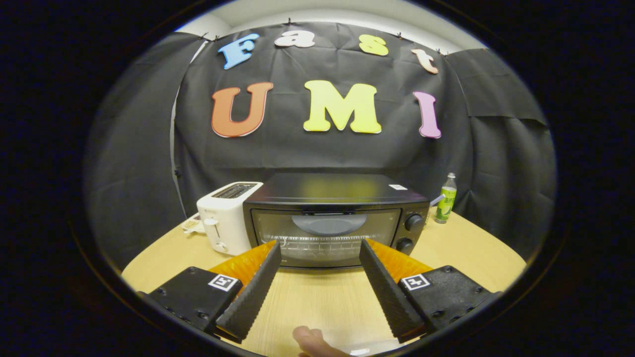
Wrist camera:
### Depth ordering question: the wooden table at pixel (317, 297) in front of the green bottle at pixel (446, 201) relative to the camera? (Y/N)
Y

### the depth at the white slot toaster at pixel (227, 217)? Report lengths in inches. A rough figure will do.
Maybe 11 inches.

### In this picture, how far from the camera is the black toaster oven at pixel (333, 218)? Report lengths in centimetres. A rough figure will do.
That's 23 centimetres.

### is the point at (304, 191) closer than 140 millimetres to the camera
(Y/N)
N

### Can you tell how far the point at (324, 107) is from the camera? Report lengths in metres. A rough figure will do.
It's about 0.62 metres away.

